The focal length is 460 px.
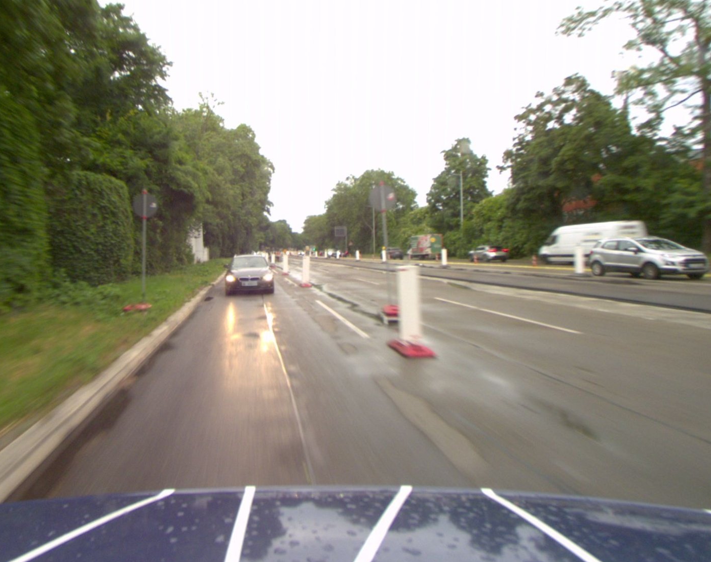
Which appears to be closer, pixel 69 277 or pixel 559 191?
pixel 69 277

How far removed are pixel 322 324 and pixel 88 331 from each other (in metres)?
4.80

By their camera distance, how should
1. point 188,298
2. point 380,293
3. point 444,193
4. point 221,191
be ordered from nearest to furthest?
point 188,298
point 380,293
point 221,191
point 444,193

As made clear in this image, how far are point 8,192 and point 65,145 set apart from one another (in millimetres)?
2740

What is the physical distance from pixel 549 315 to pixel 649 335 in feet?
7.90

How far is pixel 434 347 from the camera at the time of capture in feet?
26.7

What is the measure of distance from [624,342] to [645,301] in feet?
19.2

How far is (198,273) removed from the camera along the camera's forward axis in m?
25.4

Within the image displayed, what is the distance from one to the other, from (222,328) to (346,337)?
275cm

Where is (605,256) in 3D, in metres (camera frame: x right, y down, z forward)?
(9.63, -1.10, 21.54)

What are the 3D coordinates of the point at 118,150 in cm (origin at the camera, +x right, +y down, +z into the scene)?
(-1102, -601, 1919)

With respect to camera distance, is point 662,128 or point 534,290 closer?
point 534,290

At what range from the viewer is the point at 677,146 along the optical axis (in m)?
32.2

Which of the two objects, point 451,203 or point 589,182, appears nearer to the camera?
point 589,182

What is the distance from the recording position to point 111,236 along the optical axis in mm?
15811

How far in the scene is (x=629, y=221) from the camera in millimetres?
29007

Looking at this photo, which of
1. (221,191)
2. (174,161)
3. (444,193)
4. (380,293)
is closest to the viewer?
(380,293)

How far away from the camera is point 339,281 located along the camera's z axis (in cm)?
2345

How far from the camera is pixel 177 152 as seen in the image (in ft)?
68.0

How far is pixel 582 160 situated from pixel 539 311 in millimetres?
27161

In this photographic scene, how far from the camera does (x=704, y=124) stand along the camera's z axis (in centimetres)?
2866

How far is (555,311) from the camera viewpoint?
1234 cm

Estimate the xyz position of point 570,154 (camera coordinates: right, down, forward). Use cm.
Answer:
(1274, -799, 3234)
